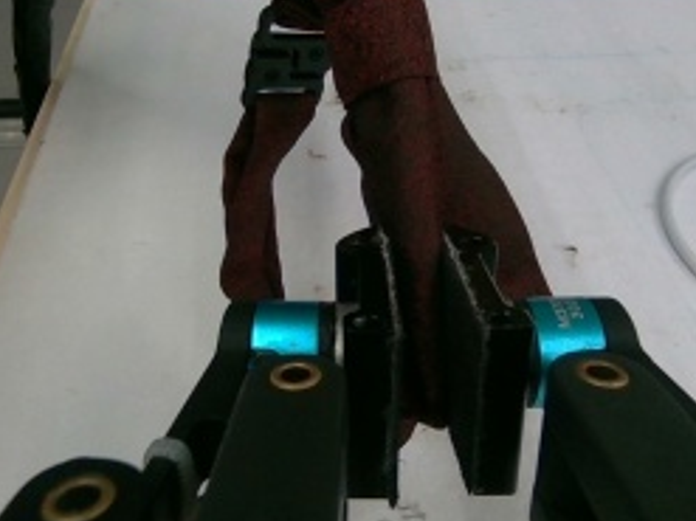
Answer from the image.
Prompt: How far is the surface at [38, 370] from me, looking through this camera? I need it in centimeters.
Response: 23.6 cm.

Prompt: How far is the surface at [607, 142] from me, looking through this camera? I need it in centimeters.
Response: 34.3 cm.

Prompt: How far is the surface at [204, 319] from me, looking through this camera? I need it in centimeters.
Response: 25.3 cm.

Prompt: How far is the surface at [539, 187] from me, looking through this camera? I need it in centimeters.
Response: 31.5 cm.

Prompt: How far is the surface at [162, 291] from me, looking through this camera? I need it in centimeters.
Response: 26.3 cm.

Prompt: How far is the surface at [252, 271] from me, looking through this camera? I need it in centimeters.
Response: 14.3 cm.

